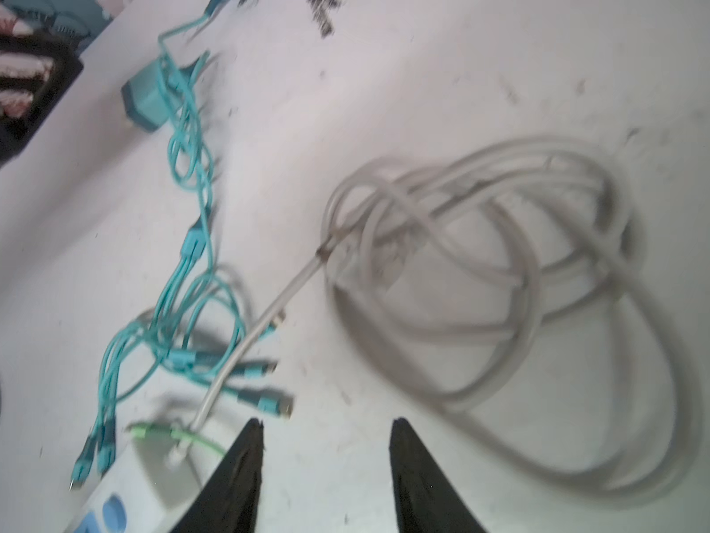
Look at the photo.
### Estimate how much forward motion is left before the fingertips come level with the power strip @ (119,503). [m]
0.045 metres.

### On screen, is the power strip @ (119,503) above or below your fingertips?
Below.

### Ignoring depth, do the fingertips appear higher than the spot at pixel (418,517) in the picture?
Yes.

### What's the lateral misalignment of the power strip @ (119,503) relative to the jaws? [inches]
Left: 5.2 inches.

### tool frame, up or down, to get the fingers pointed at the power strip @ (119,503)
Down.

